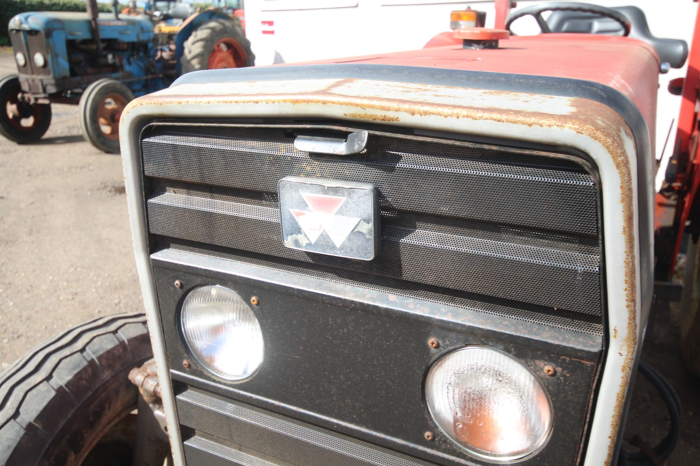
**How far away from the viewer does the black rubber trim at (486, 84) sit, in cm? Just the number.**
81.2

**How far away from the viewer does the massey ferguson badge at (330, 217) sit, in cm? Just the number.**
83.4

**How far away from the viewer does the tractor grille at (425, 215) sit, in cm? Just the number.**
81.7

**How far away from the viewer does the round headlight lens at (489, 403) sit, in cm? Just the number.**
83.8

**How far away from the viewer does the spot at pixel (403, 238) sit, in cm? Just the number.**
82.9

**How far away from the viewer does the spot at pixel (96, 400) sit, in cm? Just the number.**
121.2

